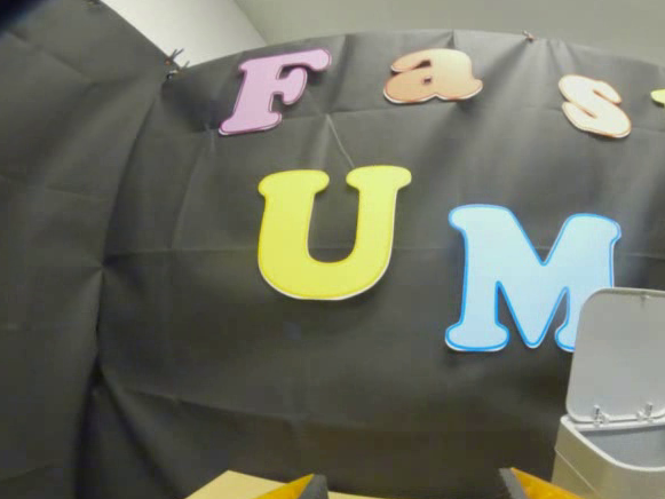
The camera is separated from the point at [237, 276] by 79.4 cm.
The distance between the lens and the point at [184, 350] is 78.7 cm.
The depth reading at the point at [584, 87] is 70.2 cm.
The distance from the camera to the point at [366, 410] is 65.5 cm.
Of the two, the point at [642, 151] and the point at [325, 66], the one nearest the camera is the point at [642, 151].
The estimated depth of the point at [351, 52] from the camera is 89.5 cm.
